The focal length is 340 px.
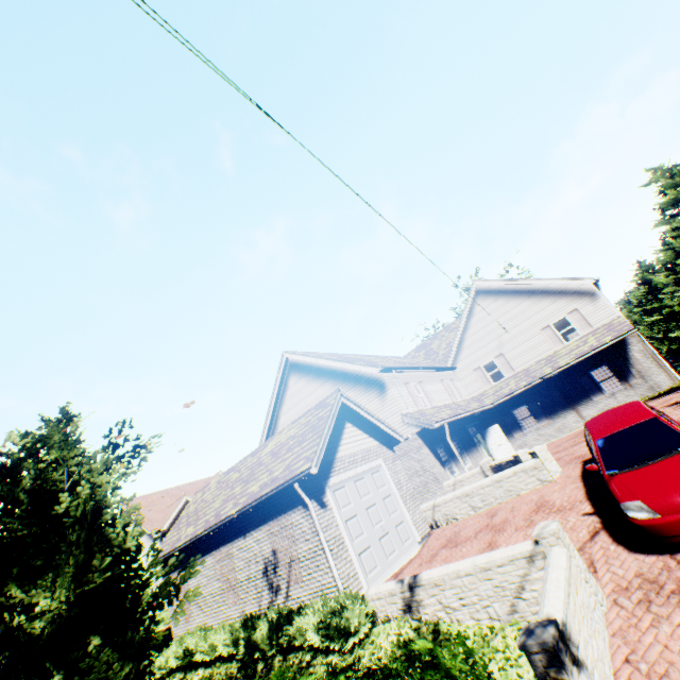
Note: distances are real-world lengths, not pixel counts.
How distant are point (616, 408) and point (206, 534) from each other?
13.5 meters

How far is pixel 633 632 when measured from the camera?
5.02 m

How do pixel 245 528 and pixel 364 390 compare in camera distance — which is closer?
pixel 245 528

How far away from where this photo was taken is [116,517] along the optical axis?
4328 mm

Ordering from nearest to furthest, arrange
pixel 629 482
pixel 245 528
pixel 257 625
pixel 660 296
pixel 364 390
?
1. pixel 629 482
2. pixel 257 625
3. pixel 245 528
4. pixel 364 390
5. pixel 660 296

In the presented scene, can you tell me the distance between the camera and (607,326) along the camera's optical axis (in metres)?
19.5

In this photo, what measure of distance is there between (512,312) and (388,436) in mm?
14303

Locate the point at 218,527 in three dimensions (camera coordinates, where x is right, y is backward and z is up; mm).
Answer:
(-4227, -11812, -6515)

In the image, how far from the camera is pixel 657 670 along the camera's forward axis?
173 inches

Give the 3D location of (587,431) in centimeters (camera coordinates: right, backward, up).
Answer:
(634, -873, -236)

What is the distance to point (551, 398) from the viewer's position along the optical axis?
21188 millimetres

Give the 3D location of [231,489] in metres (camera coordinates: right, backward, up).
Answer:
(-4.41, -13.77, -6.05)

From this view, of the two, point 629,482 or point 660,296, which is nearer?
point 629,482

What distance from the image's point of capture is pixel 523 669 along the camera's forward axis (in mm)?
5418

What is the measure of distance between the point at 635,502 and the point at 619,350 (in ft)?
55.5

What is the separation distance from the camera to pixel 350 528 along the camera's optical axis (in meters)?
10.2

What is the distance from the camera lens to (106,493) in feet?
12.2

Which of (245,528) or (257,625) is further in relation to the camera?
(245,528)

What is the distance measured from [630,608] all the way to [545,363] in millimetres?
17809

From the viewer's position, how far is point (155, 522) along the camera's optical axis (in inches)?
1248

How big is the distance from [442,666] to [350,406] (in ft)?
29.1

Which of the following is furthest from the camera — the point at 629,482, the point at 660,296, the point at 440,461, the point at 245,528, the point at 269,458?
the point at 660,296

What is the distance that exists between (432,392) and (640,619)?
15.2 meters
